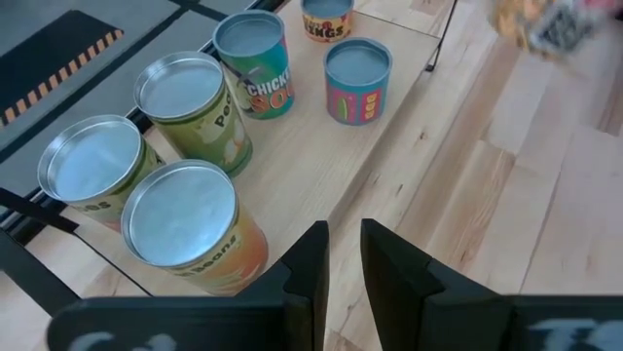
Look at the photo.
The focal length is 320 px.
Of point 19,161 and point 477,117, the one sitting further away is point 19,161.
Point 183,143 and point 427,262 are 22.7 cm apart.
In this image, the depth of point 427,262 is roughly 7.2 cm.
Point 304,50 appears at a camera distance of 39.0 cm.
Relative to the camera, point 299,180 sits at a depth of 30.1 cm.
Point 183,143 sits 25.2 cm from the camera.
